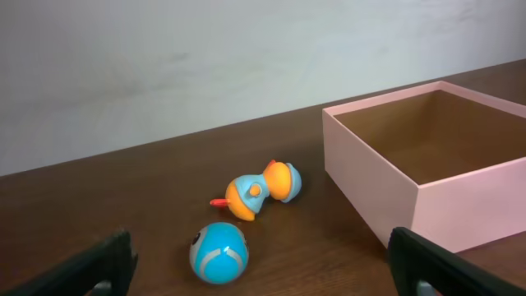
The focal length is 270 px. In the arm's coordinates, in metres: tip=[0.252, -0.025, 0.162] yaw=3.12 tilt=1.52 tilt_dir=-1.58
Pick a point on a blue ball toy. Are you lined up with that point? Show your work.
Blue ball toy: pixel (218, 249)
Spot straight below the gripper: below the image
Gap right in the image ≈ -0.060 m
Gap up in the image ≈ 0.105 m
Image right, in the arm's axes = (cos(yaw), sin(yaw)) = (cos(3.12), sin(3.12)) = (-1.000, 0.022)
Image up, in the arm's axes = (-sin(yaw), cos(yaw)) = (-0.022, -1.000)
Move = gap right * image right + gap up * image up = -0.060 * (-1.000, 0.022) + 0.105 * (-0.022, -1.000) = (0.058, -0.106) m
New position = tip + move = (0.252, -0.025) + (0.058, -0.106) = (0.310, -0.131) m
Distance to move = sqrt(0.058^2 + (-0.106)^2) = 0.121 m
Lined up (within 0.02 m)? 0.121 >= 0.02, so no
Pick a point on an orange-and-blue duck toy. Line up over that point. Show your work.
Orange-and-blue duck toy: pixel (276, 184)
Spot straight below the gripper: below the image
Gap right in the image ≈ -0.003 m
Gap up in the image ≈ 0.213 m
Image right, in the arm's axes = (cos(yaw), sin(yaw)) = (cos(3.12), sin(3.12)) = (-1.000, 0.022)
Image up, in the arm's axes = (-sin(yaw), cos(yaw)) = (-0.022, -1.000)
Move = gap right * image right + gap up * image up = -0.003 * (-1.000, 0.022) + 0.213 * (-0.022, -1.000) = (-0.002, -0.213) m
New position = tip + move = (0.252, -0.025) + (-0.002, -0.213) = (0.250, -0.238) m
Distance to move = sqrt((-0.002)^2 + (-0.213)^2) = 0.213 m
Lined up to begin with (within 0.02 m)? 0.213 >= 0.02, so no
